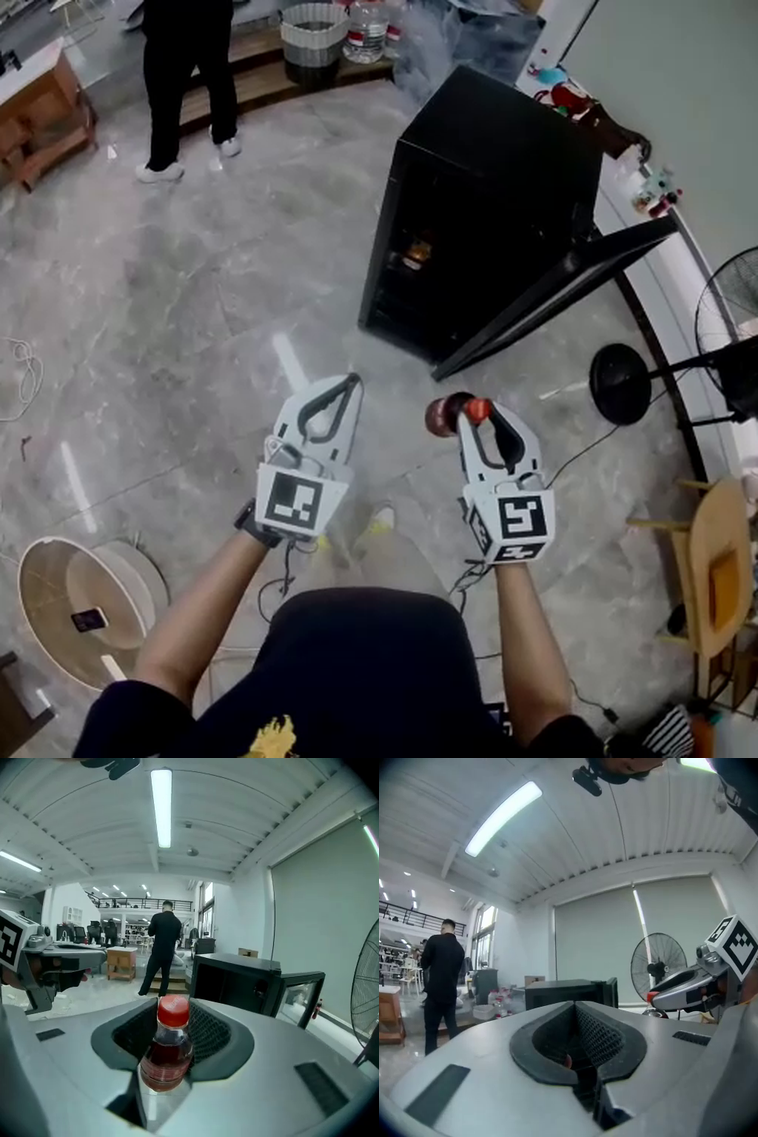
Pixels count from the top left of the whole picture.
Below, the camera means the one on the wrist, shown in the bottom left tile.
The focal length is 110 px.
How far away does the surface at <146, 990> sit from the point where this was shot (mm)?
1724 millimetres
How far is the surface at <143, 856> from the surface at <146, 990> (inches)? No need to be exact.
111 inches
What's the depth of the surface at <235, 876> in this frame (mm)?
2473 millimetres
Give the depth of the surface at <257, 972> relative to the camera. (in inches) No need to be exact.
15 inches
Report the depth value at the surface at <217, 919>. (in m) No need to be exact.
3.82 metres
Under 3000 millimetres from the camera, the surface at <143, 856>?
yes
